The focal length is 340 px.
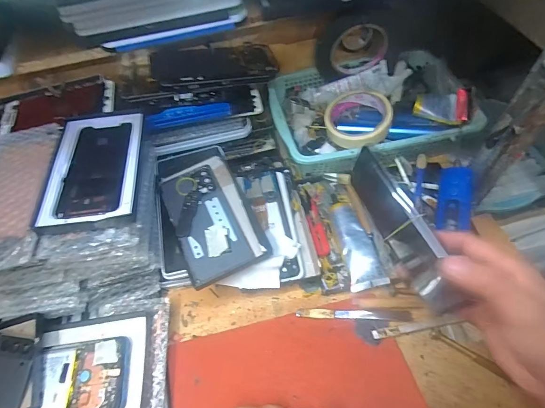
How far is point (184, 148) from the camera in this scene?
0.478m

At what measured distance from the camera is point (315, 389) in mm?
359

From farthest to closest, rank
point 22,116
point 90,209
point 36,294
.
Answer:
1. point 22,116
2. point 36,294
3. point 90,209

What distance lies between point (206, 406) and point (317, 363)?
0.127 metres

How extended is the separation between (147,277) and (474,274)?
0.338 m

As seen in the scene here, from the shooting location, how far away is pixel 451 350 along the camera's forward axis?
38.1 centimetres

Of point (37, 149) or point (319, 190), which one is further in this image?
point (319, 190)

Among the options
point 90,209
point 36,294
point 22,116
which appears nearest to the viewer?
point 90,209

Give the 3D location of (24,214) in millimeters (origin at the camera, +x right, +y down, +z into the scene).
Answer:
(-257, 10, 326)

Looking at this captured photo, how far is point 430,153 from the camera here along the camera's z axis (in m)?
0.527

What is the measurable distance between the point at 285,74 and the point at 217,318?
0.387m

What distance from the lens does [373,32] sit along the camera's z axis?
50.9 cm

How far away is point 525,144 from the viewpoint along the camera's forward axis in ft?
2.109

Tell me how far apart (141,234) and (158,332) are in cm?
11.4

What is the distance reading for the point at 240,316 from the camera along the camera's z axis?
41.0 cm

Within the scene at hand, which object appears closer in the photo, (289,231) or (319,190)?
(289,231)

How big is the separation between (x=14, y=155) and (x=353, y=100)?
1.521ft

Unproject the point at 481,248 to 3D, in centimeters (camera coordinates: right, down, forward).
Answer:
(17.9, 3.8, 30.7)

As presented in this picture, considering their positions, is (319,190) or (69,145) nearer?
(69,145)

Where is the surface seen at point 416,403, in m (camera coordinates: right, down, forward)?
(0.143, 0.200, 0.349)

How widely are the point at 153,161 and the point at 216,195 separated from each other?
100 mm

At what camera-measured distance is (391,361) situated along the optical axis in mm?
371

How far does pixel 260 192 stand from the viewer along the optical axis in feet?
1.533
